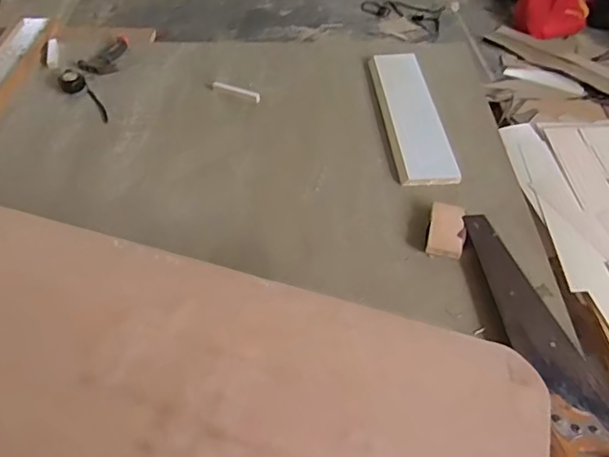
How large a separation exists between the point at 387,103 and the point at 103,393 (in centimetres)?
92.4

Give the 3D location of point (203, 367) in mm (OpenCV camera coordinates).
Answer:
(-119, 165, 582)

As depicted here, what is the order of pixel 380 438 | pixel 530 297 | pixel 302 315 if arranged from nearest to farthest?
pixel 380 438 → pixel 302 315 → pixel 530 297

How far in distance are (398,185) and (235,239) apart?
13.61 inches

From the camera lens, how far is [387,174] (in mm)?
1056

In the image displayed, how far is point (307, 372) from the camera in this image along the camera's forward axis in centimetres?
58.1

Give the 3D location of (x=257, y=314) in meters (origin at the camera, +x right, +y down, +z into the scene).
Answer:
(-0.059, 0.109, 0.629)

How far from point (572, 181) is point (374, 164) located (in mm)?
1437

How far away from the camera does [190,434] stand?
527mm

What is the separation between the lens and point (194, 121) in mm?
1161

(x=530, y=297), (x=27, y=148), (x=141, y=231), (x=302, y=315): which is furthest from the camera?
(x=27, y=148)

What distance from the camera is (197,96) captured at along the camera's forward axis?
122.9 cm

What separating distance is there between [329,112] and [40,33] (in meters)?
0.845

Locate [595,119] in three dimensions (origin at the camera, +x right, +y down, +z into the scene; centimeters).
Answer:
(134.2, -49.8, 245.1)

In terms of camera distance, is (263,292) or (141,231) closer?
(263,292)

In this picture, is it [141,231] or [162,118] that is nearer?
[141,231]

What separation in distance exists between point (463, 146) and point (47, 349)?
2.823ft

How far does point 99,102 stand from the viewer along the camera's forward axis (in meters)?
1.201

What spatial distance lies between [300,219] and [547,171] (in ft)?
5.241

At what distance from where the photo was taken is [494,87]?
103.50 inches

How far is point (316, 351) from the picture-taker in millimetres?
599

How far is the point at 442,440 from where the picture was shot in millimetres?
542

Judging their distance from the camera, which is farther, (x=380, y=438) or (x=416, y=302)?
(x=416, y=302)
